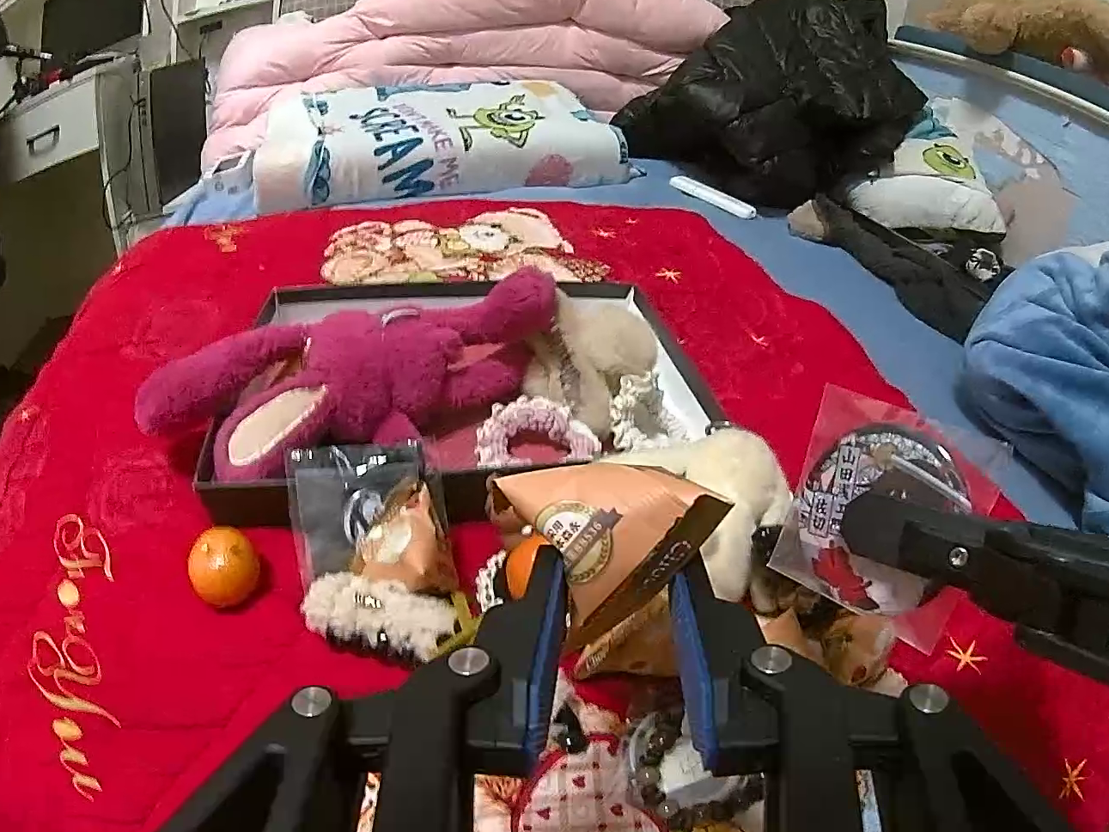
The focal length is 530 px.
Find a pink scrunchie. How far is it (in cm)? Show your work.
Location: (537, 427)
Edges: (476, 433), (585, 425)
Size in pixels = sqrt((585 - 476)^2 + (433 - 425)^2) = 109 px
Real size: about 6.5 cm
Distance = focal length * real size / size in pixels = 530 * 6.5 / 109 = 31.6 cm
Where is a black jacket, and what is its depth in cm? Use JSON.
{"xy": [786, 83], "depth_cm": 78.9}
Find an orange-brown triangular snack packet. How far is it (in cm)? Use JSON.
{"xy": [615, 538], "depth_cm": 10.5}
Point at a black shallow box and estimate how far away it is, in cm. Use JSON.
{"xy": [271, 313], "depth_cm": 33.7}
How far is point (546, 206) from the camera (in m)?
0.658
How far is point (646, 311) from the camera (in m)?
0.431
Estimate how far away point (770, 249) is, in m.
0.718
